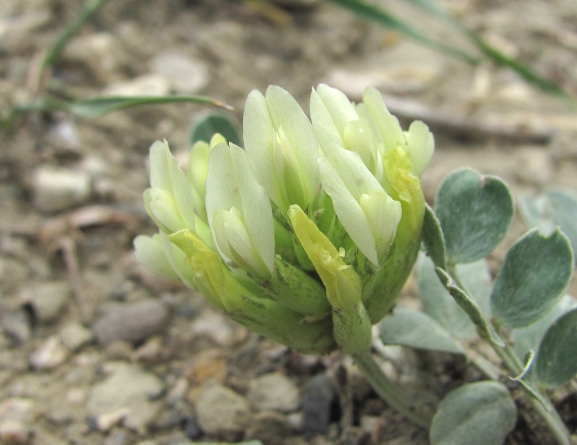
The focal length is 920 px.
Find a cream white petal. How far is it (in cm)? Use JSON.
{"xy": [246, 206], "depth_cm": 11.8}
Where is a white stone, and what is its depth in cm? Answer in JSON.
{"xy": [139, 86], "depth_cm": 22.1}
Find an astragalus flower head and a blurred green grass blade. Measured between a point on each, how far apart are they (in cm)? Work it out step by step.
Astragalus flower head: at (296, 218), depth ≈ 11.4 cm
Blurred green grass blade: at (108, 104), depth ≈ 16.8 cm
Offset across the image ≈ 4.0 cm
Depth offset = 16.8 - 11.4 = 5.4 cm
Total distance = sqrt(offset across the image^2 + depth offset^2) = sqrt(4.0^2 + 5.4^2) = 6.7 cm
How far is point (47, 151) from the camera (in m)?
0.206
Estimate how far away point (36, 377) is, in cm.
16.6
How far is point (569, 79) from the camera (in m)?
0.247
